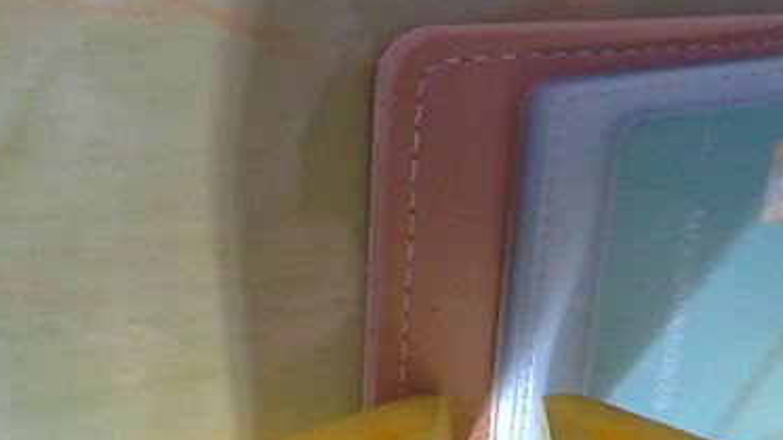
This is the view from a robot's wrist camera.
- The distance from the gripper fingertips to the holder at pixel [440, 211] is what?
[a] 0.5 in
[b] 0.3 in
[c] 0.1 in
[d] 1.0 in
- [d]
